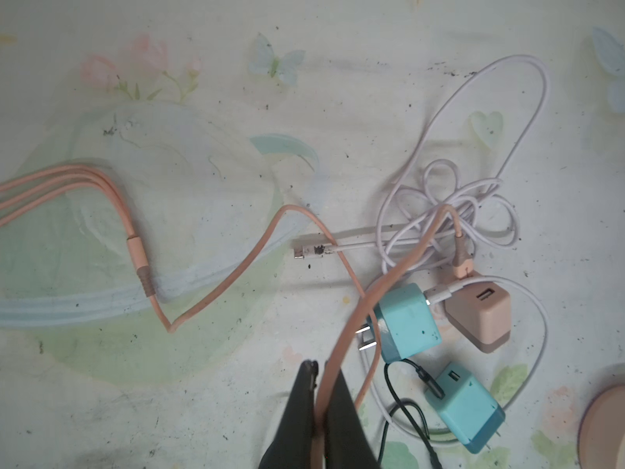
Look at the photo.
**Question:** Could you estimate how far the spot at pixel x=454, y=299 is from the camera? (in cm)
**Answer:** Around 20.5 cm.

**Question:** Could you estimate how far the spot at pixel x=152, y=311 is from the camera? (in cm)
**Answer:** Around 19.9 cm.

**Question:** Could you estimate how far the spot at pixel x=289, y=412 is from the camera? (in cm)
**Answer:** Around 7.1 cm.

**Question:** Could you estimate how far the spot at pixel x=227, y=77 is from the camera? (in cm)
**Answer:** Around 20.6 cm.

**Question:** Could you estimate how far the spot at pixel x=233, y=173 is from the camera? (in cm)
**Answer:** Around 20.6 cm.

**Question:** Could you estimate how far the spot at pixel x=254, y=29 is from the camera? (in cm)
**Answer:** Around 20.8 cm.

